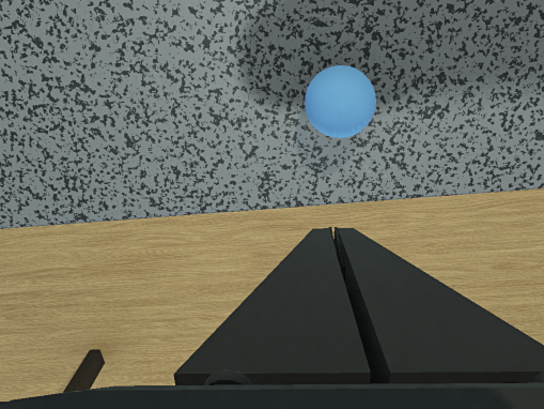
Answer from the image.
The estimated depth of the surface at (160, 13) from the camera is 249 millimetres.
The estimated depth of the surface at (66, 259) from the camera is 1372 millimetres.
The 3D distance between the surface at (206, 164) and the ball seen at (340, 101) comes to 113 millimetres.
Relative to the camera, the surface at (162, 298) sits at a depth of 1414 millimetres.
